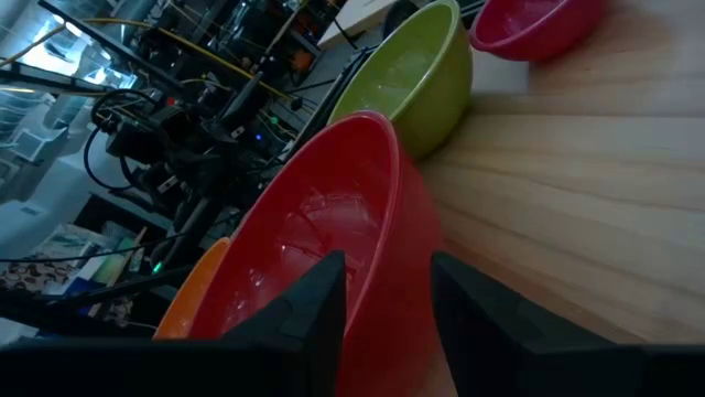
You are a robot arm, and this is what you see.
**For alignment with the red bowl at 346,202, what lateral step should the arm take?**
The arm's lateral step to align the jaws with the red bowl at 346,202 is 1.8 cm left.

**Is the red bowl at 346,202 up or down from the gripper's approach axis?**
To aim directly at the red bowl at 346,202, the end effector must shift, in its own frame, down.

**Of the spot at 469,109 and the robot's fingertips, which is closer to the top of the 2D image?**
The spot at 469,109 is closer to the top edge than the robot's fingertips.

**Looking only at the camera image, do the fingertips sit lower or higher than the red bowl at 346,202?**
In the camera image, the fingertips appear lower than the red bowl at 346,202.

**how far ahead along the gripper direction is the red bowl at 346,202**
In the pointing direction, the distance still to close between the jaws and the red bowl at 346,202 is 19.8 cm.

